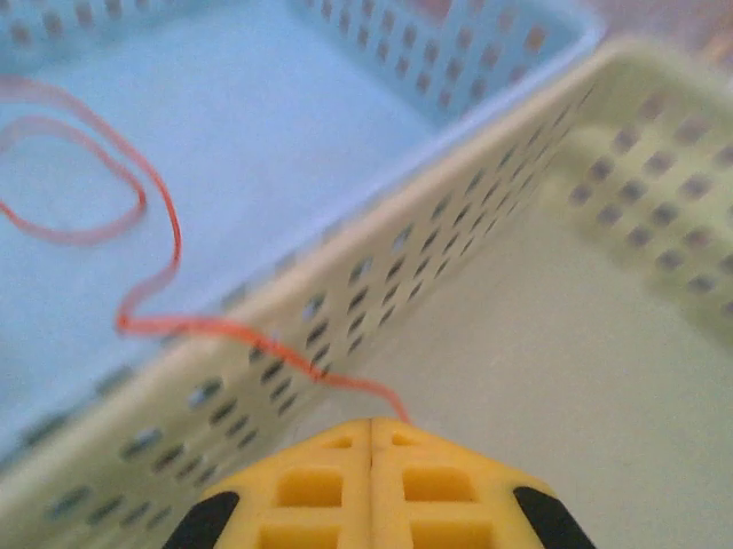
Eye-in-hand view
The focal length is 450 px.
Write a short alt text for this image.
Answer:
Orange-red cord draped across two plastic baskets
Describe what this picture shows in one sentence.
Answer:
A yellow gripper is over a pale yellow-green perforated basket, with a thin orange-red cord running from near its tips over the basket's side into a light blue basket next to it.
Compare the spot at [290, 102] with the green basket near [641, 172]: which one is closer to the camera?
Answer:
The green basket near [641, 172] is nearer the lens.
